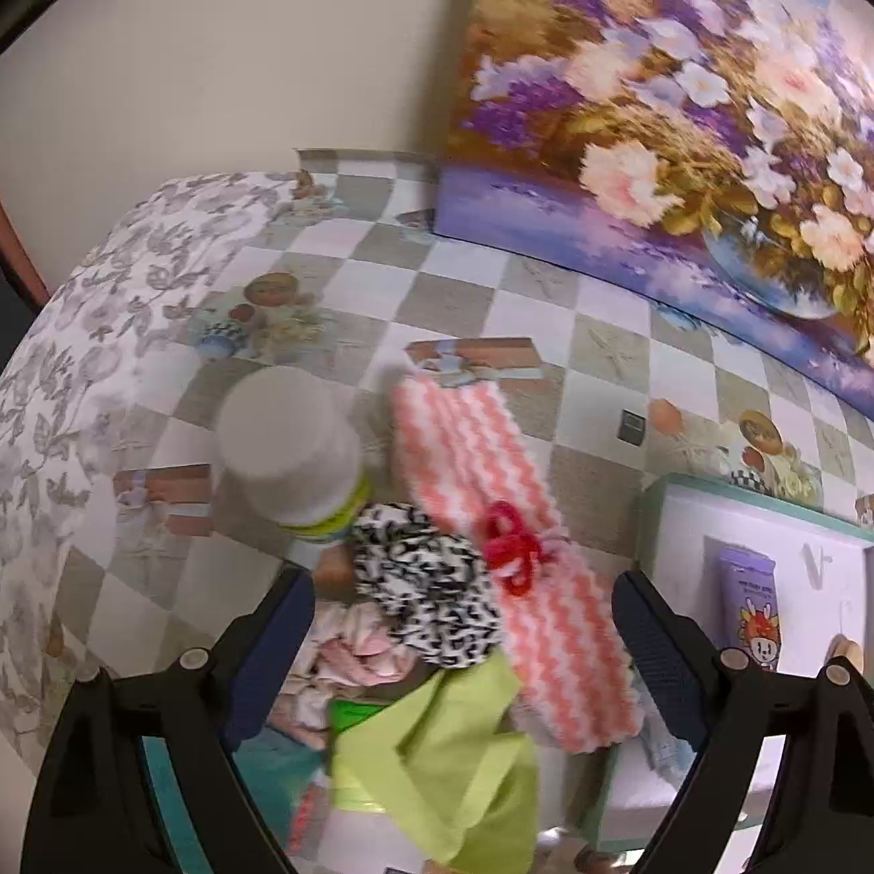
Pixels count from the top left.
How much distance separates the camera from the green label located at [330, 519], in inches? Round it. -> The green label located at [330, 519] sits about 7 in away.
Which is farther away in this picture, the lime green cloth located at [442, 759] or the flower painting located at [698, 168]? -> The farther one is the flower painting.
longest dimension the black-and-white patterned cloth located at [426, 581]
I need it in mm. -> 88 mm or so.
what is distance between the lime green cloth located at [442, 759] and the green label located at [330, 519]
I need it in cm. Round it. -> Estimated: 13 cm.
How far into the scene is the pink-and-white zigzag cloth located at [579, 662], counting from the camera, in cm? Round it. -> The pink-and-white zigzag cloth located at [579, 662] sits about 20 cm away.
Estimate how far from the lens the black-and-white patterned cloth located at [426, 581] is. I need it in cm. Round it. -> Approximately 18 cm.
